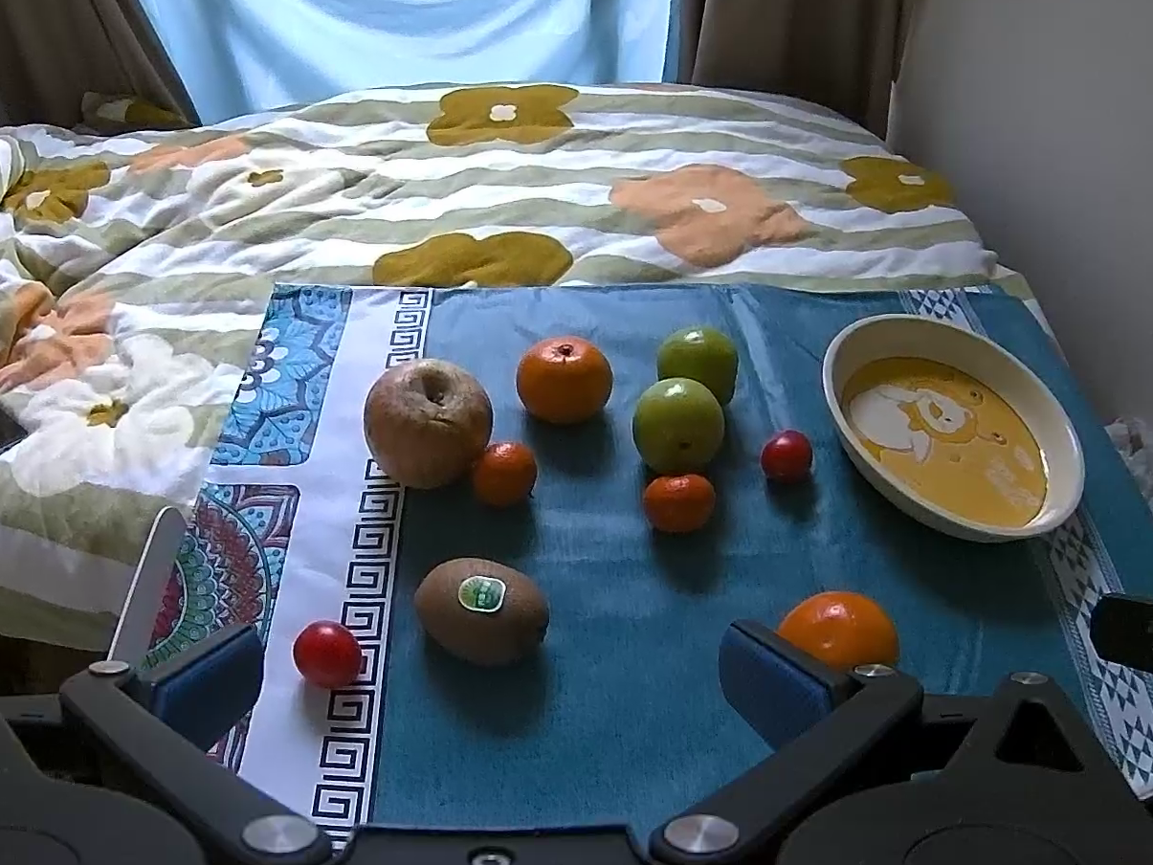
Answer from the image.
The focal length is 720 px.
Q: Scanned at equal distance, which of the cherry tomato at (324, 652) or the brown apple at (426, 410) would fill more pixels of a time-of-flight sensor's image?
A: The brown apple.
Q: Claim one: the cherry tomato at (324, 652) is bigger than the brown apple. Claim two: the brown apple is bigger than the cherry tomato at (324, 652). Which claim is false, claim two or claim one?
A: Claim one.
